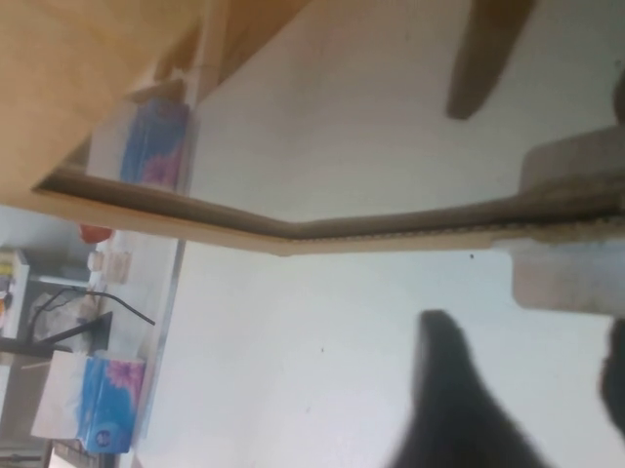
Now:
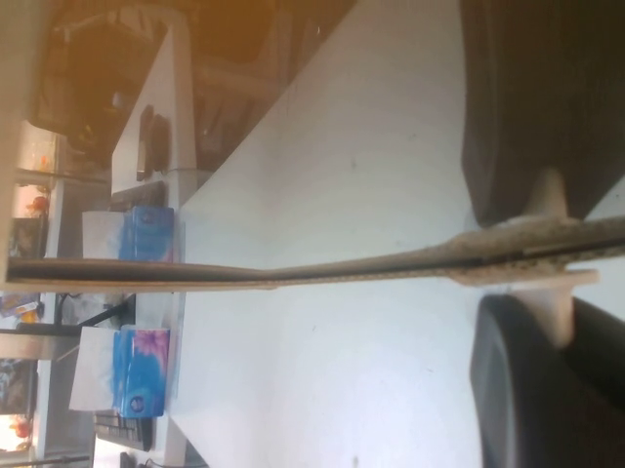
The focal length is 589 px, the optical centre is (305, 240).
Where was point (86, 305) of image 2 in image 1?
[59, 316]
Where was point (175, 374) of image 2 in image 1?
[146, 412]
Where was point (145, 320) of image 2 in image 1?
[121, 340]
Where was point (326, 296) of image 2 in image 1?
[325, 380]
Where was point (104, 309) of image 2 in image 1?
[78, 324]
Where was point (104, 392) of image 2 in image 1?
[70, 420]
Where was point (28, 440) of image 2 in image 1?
out of view
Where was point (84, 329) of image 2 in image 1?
[55, 353]
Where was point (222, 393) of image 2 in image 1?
[196, 448]
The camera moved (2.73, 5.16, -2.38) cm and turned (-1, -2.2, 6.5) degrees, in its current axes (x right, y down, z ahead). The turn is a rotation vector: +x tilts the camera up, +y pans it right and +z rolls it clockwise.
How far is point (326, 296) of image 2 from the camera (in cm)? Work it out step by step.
Match in image 1: (325, 380)
Lens distortion: small
Without the rotation = (325, 380) rotated by (1, 2.2, -6.5) degrees = (363, 365)
Parallax in y = 365 - 296 = 69 px
Pixels from centre = 365 - 240 = 125 px
Depth = (focal length · move down - pixels from centre · move ahead) / parallax = (589 · 5.16 - 125 · (-2.38)) / 69 = (3039.24 - (-297.5)) / 69 = 3336.74 / 69 = 48.4 cm
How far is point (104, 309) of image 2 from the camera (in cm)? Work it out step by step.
Match in image 1: (78, 324)
Lens distortion: small
Without the rotation = (78, 324) rotated by (1, 2.2, -6.5) degrees = (114, 336)
Parallax in y = 336 - 309 = 27 px
Pixels from centre = 336 - 240 = 96 px
Depth = (focal length · move down - pixels from centre · move ahead) / parallax = (589 · 5.16 - 96 · (-2.38)) / 27 = (3039.24 - (-228.48)) / 27 = 3267.72 / 27 = 121.0 cm
